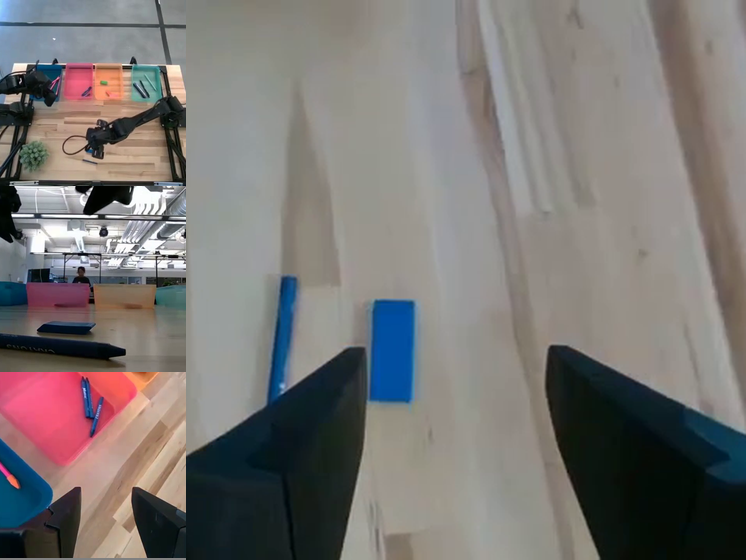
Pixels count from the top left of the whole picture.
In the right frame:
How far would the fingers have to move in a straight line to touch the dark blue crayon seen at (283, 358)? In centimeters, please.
16.9 cm
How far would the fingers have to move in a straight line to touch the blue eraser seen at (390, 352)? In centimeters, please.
14.6 cm
